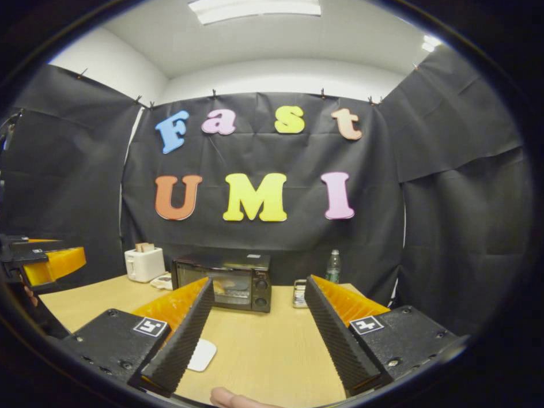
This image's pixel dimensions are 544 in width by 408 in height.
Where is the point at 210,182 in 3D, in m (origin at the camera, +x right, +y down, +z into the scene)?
(-0.364, -0.147, 1.046)

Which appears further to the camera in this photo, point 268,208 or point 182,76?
point 182,76

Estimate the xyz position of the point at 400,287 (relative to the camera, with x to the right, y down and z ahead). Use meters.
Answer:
(0.794, 0.558, 0.813)

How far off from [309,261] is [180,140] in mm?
1187

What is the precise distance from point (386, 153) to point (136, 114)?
1.765m

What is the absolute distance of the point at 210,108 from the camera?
115.1 cm

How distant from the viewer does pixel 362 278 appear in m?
0.892

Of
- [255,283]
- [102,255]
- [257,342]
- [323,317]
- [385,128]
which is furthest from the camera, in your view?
[385,128]

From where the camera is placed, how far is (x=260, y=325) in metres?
0.453

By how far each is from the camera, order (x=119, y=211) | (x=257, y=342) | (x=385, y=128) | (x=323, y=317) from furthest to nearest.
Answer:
(x=385, y=128)
(x=119, y=211)
(x=257, y=342)
(x=323, y=317)

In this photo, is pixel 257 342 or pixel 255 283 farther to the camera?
pixel 255 283

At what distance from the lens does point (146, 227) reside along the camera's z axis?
0.953 m

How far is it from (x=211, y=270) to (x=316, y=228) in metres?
0.617

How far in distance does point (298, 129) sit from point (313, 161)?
283mm

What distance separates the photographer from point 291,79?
4.563 feet

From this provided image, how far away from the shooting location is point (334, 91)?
125.9 cm

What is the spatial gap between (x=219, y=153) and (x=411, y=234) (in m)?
1.297

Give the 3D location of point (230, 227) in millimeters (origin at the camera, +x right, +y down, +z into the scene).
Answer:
(-231, 151, 1004)

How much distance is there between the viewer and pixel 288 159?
109.6 cm

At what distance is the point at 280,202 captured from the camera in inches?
40.55

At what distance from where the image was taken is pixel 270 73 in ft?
4.741

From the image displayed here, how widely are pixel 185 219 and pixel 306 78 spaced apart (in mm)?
1773

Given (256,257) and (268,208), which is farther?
(268,208)
